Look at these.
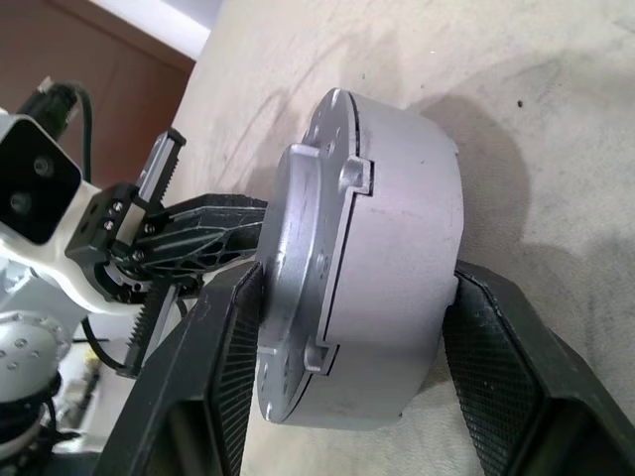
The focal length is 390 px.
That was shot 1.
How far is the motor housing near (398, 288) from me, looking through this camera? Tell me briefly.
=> Approximately 8 centimeters.
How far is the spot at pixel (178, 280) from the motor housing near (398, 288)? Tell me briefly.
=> About 12 centimeters apart.
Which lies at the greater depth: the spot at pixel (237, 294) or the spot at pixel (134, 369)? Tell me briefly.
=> The spot at pixel (134, 369) is deeper.
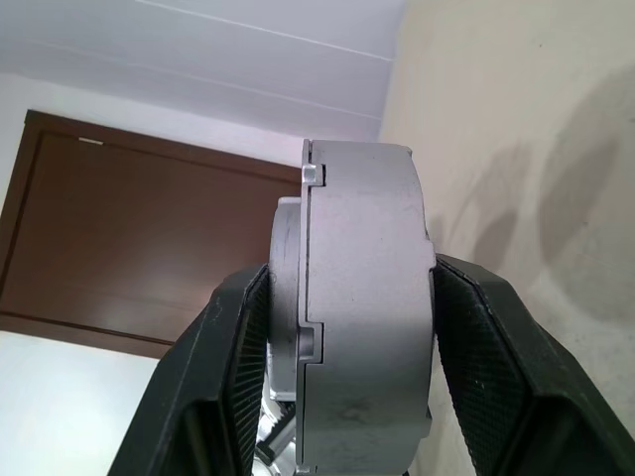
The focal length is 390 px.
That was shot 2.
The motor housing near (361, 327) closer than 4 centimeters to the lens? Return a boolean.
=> False
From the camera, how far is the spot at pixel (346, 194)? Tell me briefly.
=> I'd estimate 9 centimeters.
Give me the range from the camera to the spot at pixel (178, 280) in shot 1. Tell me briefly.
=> 17 centimeters.
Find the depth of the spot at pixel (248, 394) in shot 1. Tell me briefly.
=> That's 8 centimeters.
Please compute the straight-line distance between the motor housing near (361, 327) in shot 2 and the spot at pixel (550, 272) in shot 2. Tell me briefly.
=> About 17 centimeters apart.
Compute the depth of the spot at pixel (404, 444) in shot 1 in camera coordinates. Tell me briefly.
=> About 11 centimeters from the camera.
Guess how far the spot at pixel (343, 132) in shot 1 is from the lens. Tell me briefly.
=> The depth is 9 centimeters.
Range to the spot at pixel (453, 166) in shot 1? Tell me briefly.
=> 8 centimeters from the camera.
